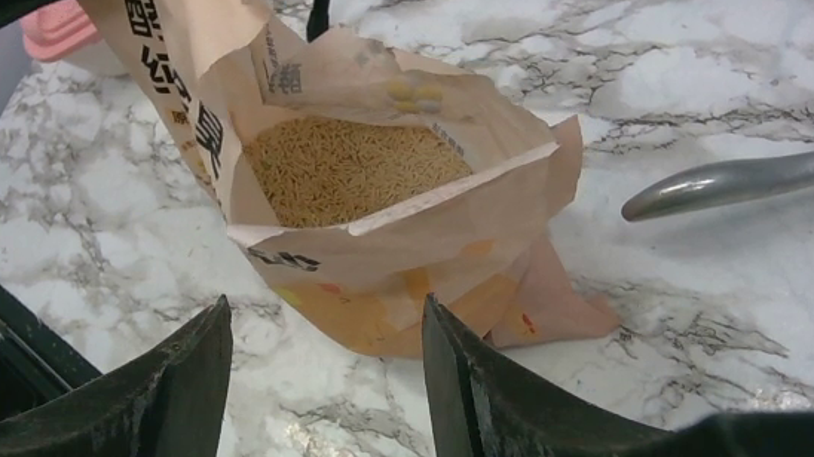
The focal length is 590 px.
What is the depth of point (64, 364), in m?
0.506
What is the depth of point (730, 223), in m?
0.290
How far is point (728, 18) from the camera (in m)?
0.324
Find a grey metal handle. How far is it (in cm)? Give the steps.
Position in the image: (740, 180)
Edge pixels: (717, 162), (725, 203)
Size in pixels = √((725 - 717)² + (203 - 162)²) = 42 px
Physical size ≈ 1.9 cm
Distance from the camera = focal length × physical size / size in pixels = 590 × 1.9 / 42 = 26.7 cm
